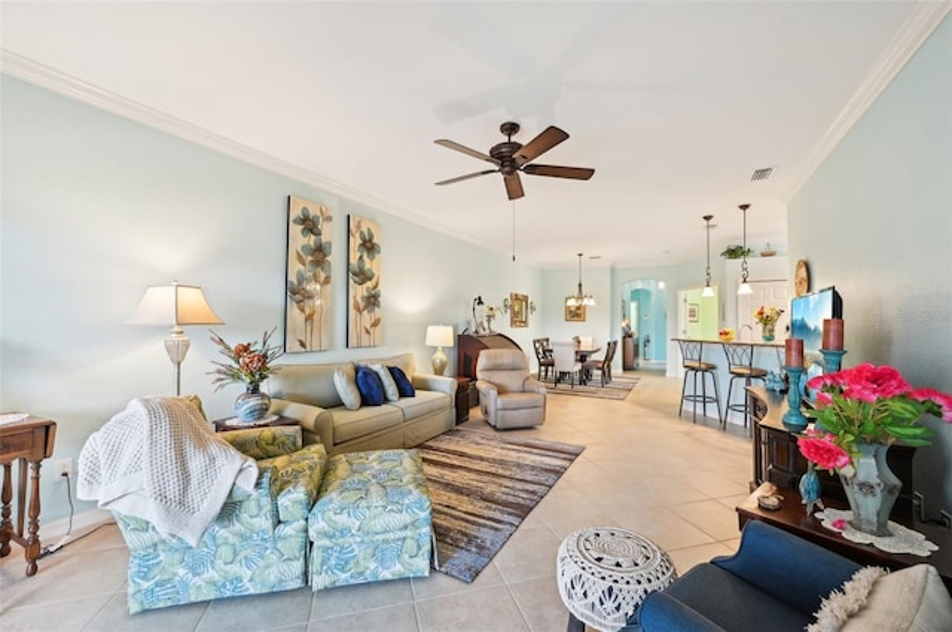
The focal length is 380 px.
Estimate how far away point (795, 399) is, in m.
2.039
